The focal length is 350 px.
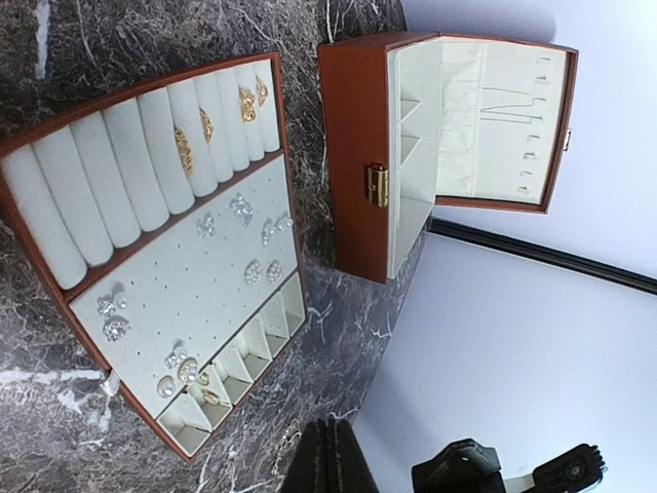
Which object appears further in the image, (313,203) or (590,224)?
(590,224)

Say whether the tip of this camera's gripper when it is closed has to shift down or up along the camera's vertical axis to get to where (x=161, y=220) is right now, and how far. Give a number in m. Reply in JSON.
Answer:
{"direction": "up", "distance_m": 0.066}

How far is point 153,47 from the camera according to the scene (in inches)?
5.28

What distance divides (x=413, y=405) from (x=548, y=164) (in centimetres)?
57.7

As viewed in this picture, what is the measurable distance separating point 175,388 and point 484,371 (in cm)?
73.1

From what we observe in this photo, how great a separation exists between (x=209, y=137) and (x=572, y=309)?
2.876 feet

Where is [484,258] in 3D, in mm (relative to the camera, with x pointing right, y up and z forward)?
(415, -27, 828)

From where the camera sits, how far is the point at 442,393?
0.714 meters

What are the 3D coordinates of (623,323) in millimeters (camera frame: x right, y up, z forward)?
(744, -185, 626)

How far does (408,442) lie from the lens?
2.250 feet

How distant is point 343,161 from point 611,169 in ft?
1.678

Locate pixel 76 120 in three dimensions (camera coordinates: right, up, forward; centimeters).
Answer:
(-8.6, 4.5, 9.8)

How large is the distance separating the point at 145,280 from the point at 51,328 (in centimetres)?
5.2

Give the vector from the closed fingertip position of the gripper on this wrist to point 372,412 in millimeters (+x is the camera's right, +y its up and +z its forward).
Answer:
(116, -323, 649)

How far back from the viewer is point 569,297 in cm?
70.8

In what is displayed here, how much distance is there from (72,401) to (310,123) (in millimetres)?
249

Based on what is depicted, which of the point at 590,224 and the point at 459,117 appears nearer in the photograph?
the point at 459,117

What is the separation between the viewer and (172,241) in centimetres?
15.1

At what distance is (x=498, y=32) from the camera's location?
36.4cm

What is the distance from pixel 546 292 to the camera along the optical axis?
2.413ft

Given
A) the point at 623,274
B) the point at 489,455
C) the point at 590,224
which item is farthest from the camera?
the point at 623,274

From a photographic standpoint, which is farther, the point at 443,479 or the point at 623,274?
the point at 623,274

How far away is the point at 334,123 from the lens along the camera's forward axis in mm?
279

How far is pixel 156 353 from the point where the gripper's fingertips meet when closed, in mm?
104

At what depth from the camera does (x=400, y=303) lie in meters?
0.737

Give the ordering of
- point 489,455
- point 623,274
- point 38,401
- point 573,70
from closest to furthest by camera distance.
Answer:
1. point 38,401
2. point 489,455
3. point 573,70
4. point 623,274

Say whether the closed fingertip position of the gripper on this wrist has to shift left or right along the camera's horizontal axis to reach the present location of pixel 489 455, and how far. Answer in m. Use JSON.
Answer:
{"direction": "right", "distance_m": 0.111}
